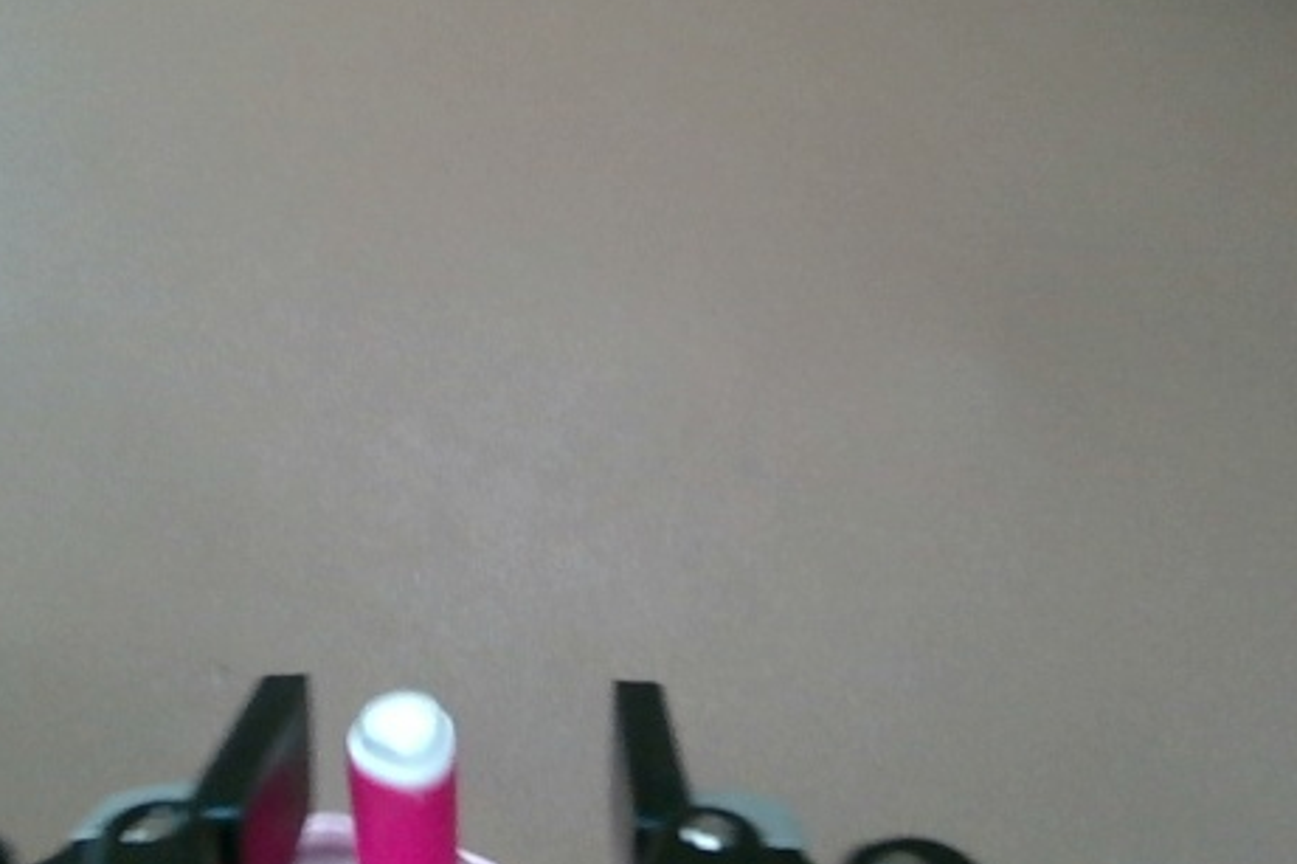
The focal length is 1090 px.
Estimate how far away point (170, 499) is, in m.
0.308
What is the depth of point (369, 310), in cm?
33.0
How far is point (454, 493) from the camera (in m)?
0.302
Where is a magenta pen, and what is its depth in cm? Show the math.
Pixel: (403, 738)
Opposite edges: (359, 856), (457, 853)
Apparent size = sqrt((457 - 359)^2 + (856 - 853)^2) = 98 px
Real size ≈ 1.4 cm
Distance = focal length * real size / apparent size = 1090 * 1.4 / 98 = 15.6 cm
